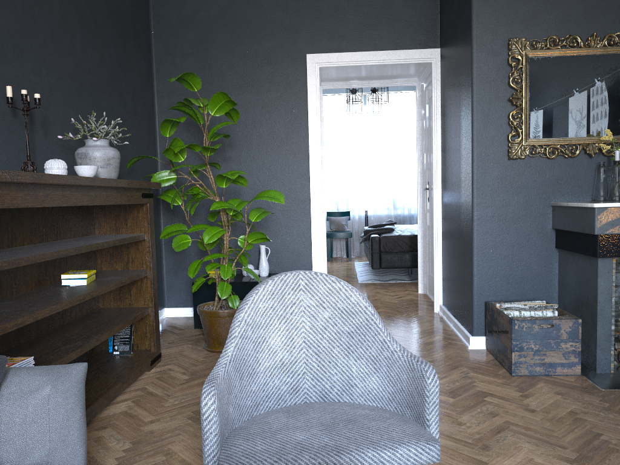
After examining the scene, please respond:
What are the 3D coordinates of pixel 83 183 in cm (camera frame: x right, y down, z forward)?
(-102, -26, 243)

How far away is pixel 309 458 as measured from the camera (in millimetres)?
1329

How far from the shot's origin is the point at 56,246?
257cm

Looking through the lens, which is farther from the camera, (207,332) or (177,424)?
(207,332)

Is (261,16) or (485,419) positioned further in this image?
(261,16)

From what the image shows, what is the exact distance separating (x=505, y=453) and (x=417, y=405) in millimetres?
898

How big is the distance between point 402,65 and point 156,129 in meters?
2.31

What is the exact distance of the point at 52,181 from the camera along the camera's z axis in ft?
7.09

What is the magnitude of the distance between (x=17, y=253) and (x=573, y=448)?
2.42 m

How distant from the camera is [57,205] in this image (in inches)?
90.0

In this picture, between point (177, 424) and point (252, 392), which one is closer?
point (252, 392)

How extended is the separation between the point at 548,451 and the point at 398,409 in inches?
38.1

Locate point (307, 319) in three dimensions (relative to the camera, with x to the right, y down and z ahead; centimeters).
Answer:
(-1, 25, 169)

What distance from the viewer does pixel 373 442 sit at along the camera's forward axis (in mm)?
1388

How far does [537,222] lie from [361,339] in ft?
7.74

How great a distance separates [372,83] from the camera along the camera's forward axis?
218 inches

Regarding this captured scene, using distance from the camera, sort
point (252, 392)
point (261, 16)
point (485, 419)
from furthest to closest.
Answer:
1. point (261, 16)
2. point (485, 419)
3. point (252, 392)

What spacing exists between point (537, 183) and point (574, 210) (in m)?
0.40

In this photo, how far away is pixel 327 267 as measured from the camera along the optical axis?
7966mm

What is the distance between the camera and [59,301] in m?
2.41

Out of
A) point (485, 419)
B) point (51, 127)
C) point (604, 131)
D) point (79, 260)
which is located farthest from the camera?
point (604, 131)

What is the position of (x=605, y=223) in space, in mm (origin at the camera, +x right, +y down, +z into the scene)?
(1614, -98, 2936)

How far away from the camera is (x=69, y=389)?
1433mm
